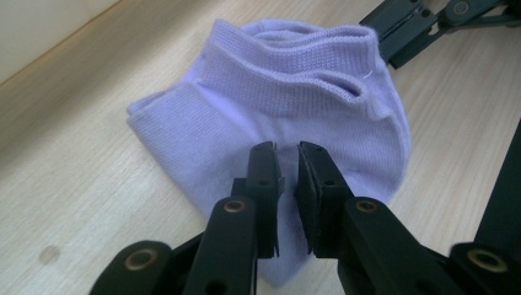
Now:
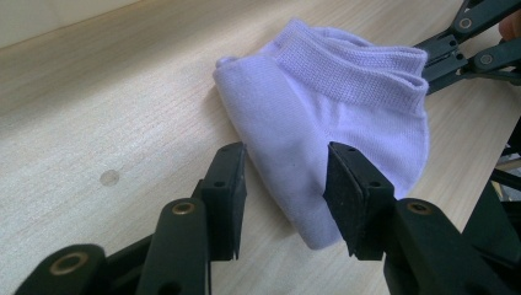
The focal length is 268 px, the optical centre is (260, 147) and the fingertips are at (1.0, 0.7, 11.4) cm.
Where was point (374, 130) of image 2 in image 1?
[333, 138]
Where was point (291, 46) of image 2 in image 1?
[212, 62]
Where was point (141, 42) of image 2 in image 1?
[58, 98]
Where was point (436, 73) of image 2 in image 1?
[401, 40]
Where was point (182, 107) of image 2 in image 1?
[116, 156]
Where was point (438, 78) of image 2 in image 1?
[405, 45]
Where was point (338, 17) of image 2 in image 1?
[280, 3]
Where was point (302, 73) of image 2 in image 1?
[232, 91]
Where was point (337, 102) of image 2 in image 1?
[276, 118]
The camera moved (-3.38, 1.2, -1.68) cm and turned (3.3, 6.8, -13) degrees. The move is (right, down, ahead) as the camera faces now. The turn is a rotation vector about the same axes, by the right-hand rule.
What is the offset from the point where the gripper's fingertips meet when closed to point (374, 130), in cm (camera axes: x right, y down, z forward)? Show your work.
Same point in image 1: (333, 138)
Lens distortion: small
Without the rotation = (333, 138) rotated by (-3.3, -6.8, 13) degrees = (299, 166)
Parallax in x = 299 − 374 = -75 px
Pixels from centre = 299 − 260 = 39 px
Depth = (focal length × move right − pixels from centre × move ahead) ÷ parallax = (268 × (-3.38) − 39 × (-1.68)) ÷ (-75) = (-905.84 − (-65.52)) ÷ (-75) = -840.32 ÷ (-75) = 11.2 cm
Right of the camera = (x − centre x) × depth ÷ focal length = (374 − 260) × 11.2 ÷ 268 = 4.8 cm
Down from the camera = (y − centre y) × depth ÷ focal length = (130 − 147) × 11.2 ÷ 268 = -0.7 cm
From the fingertips = (right, down, depth) − fingertips = (4.8, -0.7, 11.2) − (1.0, 0.7, 11.4) = (3.8, -1.4, -0.2) cm
Between the fingers? maybe
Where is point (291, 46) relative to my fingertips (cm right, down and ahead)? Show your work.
Same point in image 1: (212, 62)
Lens distortion: small
Without the rotation = (212, 62) rotated by (-3.3, -6.8, 13) degrees = (199, 65)
Parallax in x = 199 − 291 = -92 px
Pixels from centre = 199 − 260 = -61 px
Depth = (focal length × move right − pixels from centre × move ahead) ÷ parallax = (268 × (-3.38) − (-61) × (-1.68)) ÷ (-92) = (-905.84 − 102.48) ÷ (-92) = -1008.32 ÷ (-92) = 11.0 cm
Right of the camera = (x − centre x) × depth ÷ focal length = (291 − 260) × 11.0 ÷ 268 = 1.3 cm
Down from the camera = (y − centre y) × depth ÷ focal length = (46 − 147) × 11.0 ÷ 268 = -4.1 cm
From the fingertips = (right, down, depth) − fingertips = (1.3, -4.1, 11.0) − (1.0, 0.7, 11.4) = (0.3, -4.8, -0.4) cm
Between the fingers? no
